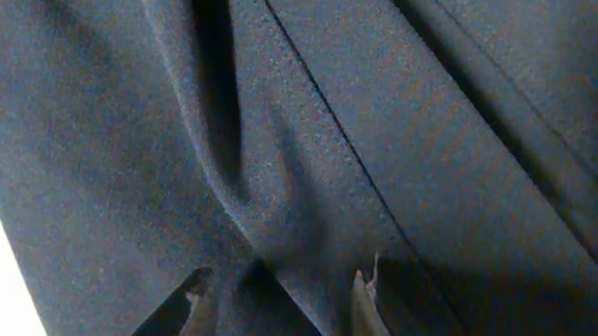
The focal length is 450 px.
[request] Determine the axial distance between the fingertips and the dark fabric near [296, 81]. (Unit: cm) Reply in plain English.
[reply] I'd say 3.1 cm.
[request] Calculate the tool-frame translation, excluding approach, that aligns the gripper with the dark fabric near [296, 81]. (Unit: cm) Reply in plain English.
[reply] Move the gripper 0.3 cm to the right and 3.9 cm up.
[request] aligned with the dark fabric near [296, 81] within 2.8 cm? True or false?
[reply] false
